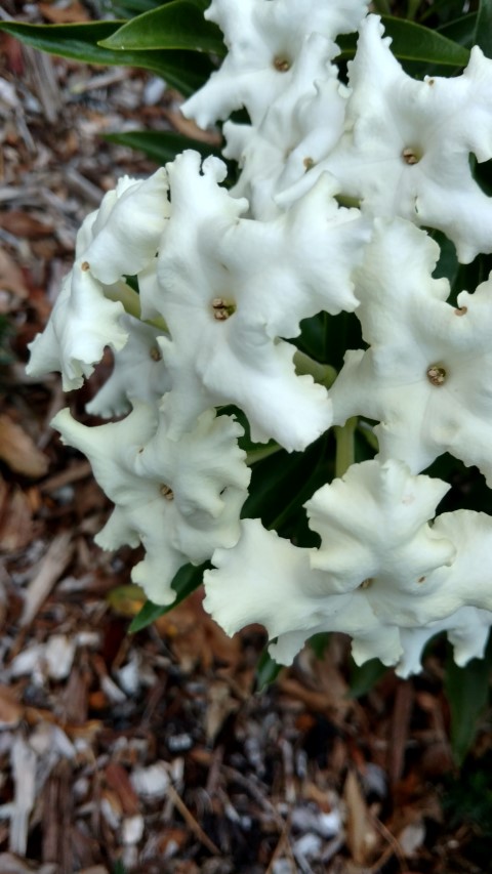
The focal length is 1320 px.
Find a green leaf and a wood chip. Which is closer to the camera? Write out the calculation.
Green leaf: at (414, 44), depth ≈ 33.8 cm
Wood chip: at (47, 576), depth ≈ 42.7 cm
Comparison: 33.8 < 42.7
Answer: green leaf
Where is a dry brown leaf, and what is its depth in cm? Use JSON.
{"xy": [358, 822], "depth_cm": 42.6}
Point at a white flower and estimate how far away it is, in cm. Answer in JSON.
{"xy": [247, 301], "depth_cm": 25.7}
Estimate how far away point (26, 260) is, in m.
0.457
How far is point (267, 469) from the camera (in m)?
0.344
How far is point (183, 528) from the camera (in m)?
0.294
